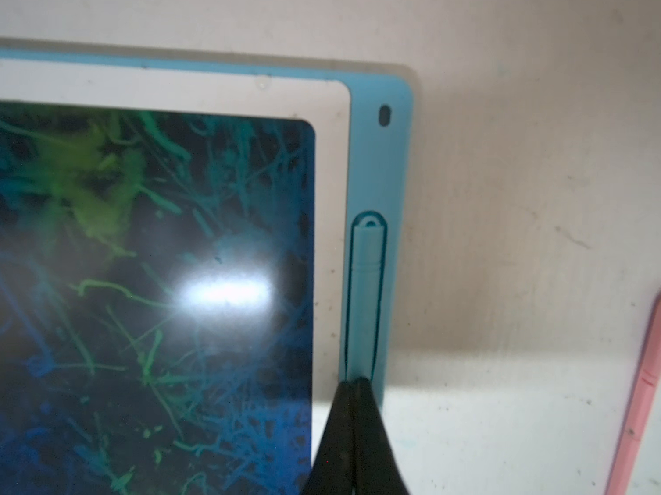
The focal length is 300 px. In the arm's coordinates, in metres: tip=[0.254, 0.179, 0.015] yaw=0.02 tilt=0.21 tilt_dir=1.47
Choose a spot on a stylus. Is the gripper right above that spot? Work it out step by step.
Stylus: pixel (366, 286)
Where the gripper would land: (346, 387)
Error right in the image ≈ 0.006 m
Error up in the image ≈ 0.035 m
Image right, in the arm's axes = (cos(yaw), sin(yaw)) = (cos(0.02), sin(0.02)) = (1.000, 0.020)
Image up, in the arm's axes = (-sin(yaw), cos(yaw)) = (-0.020, 1.000)
Move = error right × image right + error up × image up = 0.006 × (1.000, 0.020) + 0.035 × (-0.020, 1.000) = (0.005, 0.035) m
New position = tip + move = (0.254, 0.179) + (0.005, 0.035) = (0.259, 0.214) m
Length of the move = √(0.005² + 0.035²) = 0.035 m
Lined up (within 0.02 m)? 0.035 ≥ 0.02, so no
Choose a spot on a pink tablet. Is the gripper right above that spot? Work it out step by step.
Pink tablet: pixel (660, 359)
Where the gripper would land: (346, 387)
Error right in the image ≈ 0.105 m
Error up in the image ≈ 0.010 m
Image right, in the arm's axes = (cos(yaw), sin(yaw)) = (cos(0.02), sin(0.02)) = (1.000, 0.020)
Image up, in the arm's axes = (-sin(yaw), cos(yaw)) = (-0.020, 1.000)
Move = error right × image right + error up × image up = 0.105 × (1.000, 0.020) + 0.010 × (-0.020, 1.000) = (0.105, 0.012) m
New position = tip + move = (0.254, 0.179) + (0.105, 0.012) = (0.359, 0.191) m
Length of the move = √(0.105² + 0.012²) = 0.106 m
Lined up (within 0.02 m)? 0.106 ≥ 0.02, so no
